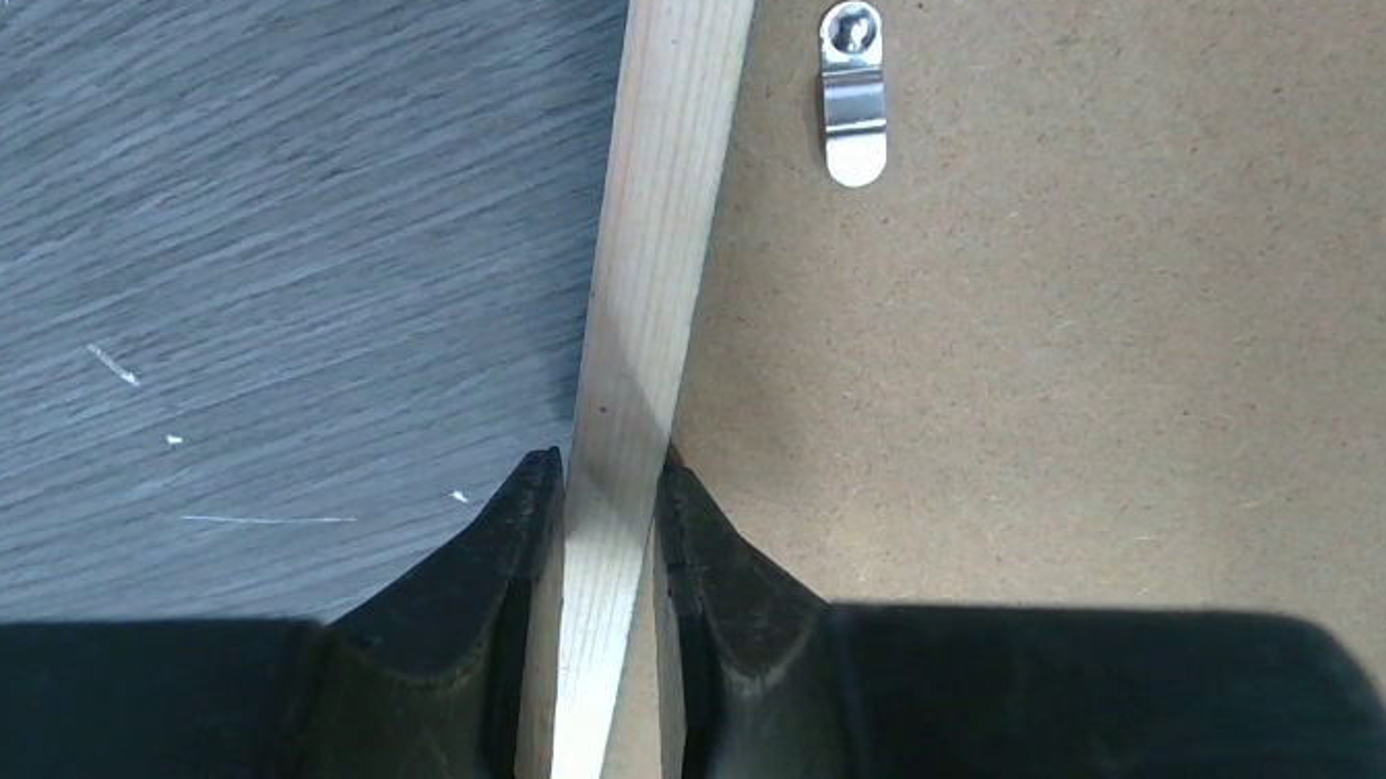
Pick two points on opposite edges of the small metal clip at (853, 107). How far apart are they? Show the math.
Physical size: about 2.5 cm
Endpoints: (848, 0), (858, 186)
Size in pixels = sqrt((858 - 848)^2 + (186 - 0)^2) = 186 px
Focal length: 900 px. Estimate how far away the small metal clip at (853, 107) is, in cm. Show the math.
Depth = focal length * physical size / size in pixels = 900 * 2.5 / 186 = 12.1 cm
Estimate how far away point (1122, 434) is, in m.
0.147
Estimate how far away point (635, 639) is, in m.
0.179
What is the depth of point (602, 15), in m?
0.123
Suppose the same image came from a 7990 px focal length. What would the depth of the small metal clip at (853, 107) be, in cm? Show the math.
Depth = focal length * physical size / size in pixels = 7990 * 2.5 / 186 = 107.4 cm
